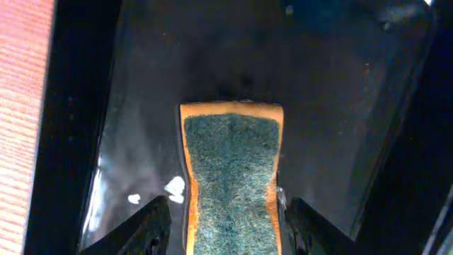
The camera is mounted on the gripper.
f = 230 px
Sideways move to line up with the sponge at column 233, row 170, please. (Unit: mm) Leave out the unit. Use signs: + is right.
+3
If the gripper moves 9 millimetres in the direction it points, is it still short of the sponge at column 233, row 170, or not? Answer yes or no.
yes
What vertical offset, in the gripper frame, lies between the sponge at column 233, row 170 and the gripper's approach axis? (Unit: mm) Leave out the unit. Use signs: + is up.
+5
